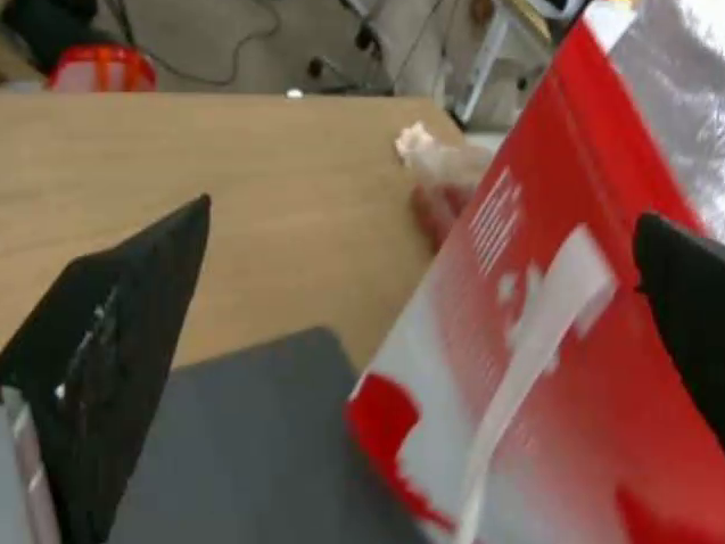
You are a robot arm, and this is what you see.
**From point (437,66), how far is point (263,303) in metres?**
approx. 1.397 metres

**Depth-wise, which is further back, point (445,360) or point (437,66)?**
point (437,66)

**the depth at point (538,225) in metres?**
approx. 0.272 metres

**Does point (81,380) appear closer to the camera than point (291,411) in this picture?**
yes

**How much extra distance from the camera does point (263,303) have compared with point (713,298) in metres?**
approx. 0.416 metres

